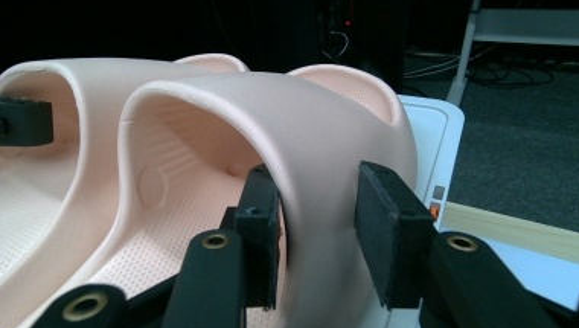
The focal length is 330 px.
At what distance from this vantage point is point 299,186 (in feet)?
0.292

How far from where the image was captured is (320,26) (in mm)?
1531

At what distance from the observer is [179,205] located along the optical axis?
6.35 inches

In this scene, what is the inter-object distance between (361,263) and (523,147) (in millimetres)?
1591

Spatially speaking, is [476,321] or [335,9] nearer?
[476,321]

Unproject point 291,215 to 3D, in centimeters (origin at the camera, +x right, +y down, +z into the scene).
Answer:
(0.1, 1.3, 8.6)

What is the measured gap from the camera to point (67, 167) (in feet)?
0.615

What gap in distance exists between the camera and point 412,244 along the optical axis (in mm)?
73

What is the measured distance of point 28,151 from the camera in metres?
0.185

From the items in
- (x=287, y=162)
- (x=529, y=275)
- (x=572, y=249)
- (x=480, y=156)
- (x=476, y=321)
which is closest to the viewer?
(x=476, y=321)

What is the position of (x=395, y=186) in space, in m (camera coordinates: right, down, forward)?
(0.028, 0.006, 0.087)

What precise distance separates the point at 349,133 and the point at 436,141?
91mm

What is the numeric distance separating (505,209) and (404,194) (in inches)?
52.62

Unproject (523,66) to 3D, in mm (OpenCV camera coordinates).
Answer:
(1315, -549, 1859)

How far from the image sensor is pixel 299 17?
140.9 cm

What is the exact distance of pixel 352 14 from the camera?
184.3 centimetres

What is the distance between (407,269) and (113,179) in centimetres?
14.4

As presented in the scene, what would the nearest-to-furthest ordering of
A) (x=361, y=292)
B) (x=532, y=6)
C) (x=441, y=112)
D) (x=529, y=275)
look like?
1. (x=361, y=292)
2. (x=441, y=112)
3. (x=529, y=275)
4. (x=532, y=6)

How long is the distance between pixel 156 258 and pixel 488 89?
1.991m

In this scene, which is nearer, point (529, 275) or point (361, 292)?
point (361, 292)

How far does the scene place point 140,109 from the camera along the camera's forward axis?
12.2cm

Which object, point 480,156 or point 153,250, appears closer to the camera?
point 153,250
